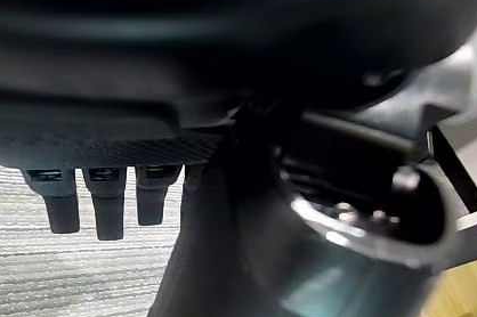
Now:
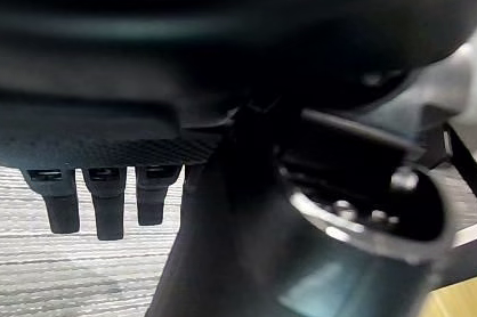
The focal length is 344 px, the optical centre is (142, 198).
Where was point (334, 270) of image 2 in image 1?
moved
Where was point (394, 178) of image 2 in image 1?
on the gripper
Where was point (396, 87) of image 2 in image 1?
on the gripper
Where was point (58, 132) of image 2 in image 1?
on the gripper
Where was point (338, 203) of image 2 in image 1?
on the gripper
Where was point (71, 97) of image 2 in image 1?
on the gripper
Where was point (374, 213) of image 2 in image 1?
on the gripper
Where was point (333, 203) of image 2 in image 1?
on the gripper
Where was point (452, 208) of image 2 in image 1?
on the gripper
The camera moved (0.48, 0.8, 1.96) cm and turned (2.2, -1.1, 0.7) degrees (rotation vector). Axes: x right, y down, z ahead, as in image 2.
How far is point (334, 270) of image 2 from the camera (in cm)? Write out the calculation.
In image 1: it moved, so can't triangulate
Depth by eye ~ 5.6 cm
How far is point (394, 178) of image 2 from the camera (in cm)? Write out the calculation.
In image 1: it moves with the camera, so can't triangulate
Depth by eye ~ 6.1 cm
